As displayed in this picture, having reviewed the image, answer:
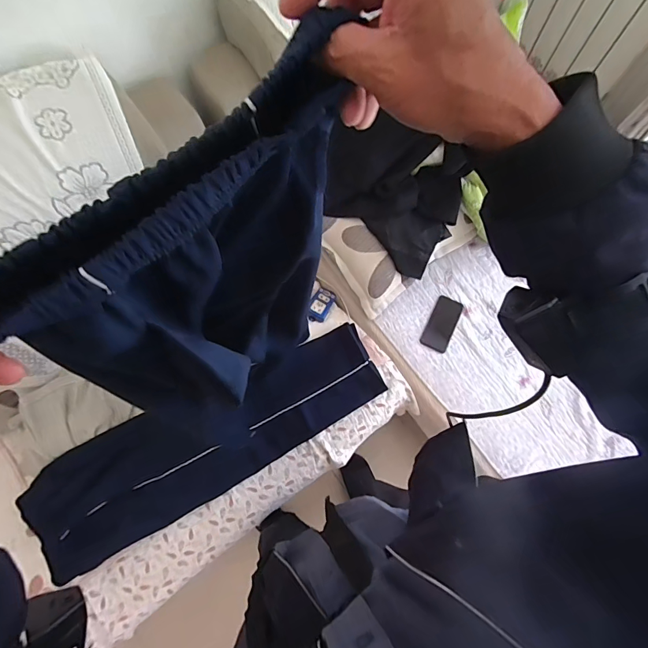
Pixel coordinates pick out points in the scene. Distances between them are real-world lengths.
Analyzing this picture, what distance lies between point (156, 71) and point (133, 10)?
11.4cm

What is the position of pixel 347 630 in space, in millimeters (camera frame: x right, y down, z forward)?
(18, 222, 283)

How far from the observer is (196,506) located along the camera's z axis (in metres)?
0.960

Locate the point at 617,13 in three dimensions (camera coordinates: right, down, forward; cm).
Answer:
(94.9, -100.4, 127.1)

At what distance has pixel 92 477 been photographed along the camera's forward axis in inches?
37.30

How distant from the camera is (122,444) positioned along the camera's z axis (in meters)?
0.953

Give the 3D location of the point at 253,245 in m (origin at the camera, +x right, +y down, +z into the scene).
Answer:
(-0.058, -0.065, 0.324)

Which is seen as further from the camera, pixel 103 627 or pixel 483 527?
pixel 103 627

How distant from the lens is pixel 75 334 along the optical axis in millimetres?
241

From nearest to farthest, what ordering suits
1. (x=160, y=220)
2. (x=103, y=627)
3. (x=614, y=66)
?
(x=160, y=220) → (x=103, y=627) → (x=614, y=66)

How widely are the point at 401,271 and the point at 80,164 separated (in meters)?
0.745

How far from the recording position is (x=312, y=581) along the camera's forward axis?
0.417 meters

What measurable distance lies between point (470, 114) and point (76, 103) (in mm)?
825

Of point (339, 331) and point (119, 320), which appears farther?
point (339, 331)

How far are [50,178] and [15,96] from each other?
0.152 meters

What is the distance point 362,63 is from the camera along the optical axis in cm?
20.3

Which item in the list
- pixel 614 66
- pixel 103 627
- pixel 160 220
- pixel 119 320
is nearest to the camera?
pixel 160 220

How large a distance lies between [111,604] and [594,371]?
1113 millimetres

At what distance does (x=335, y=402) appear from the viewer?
1017 mm

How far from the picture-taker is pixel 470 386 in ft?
3.404

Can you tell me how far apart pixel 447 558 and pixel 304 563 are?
0.250 meters

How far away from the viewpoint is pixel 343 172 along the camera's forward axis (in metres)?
0.988
